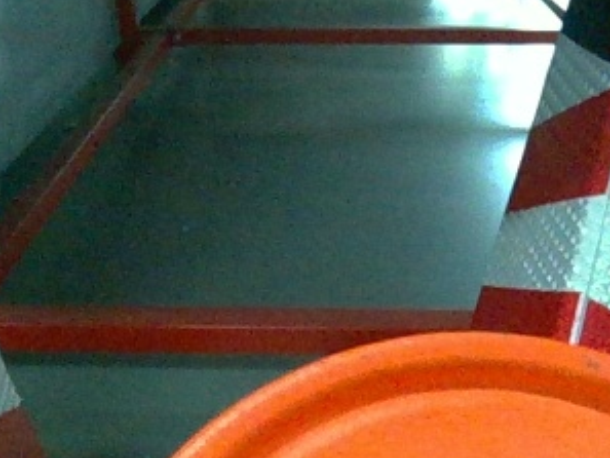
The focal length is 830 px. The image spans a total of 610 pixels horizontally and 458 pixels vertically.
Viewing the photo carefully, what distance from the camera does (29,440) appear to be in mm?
688

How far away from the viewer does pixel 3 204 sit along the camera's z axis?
1477 mm

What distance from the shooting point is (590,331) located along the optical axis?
514 mm

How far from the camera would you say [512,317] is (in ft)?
1.912

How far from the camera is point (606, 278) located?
0.506m

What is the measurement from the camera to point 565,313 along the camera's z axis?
52.0cm

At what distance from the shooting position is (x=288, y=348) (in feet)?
3.029
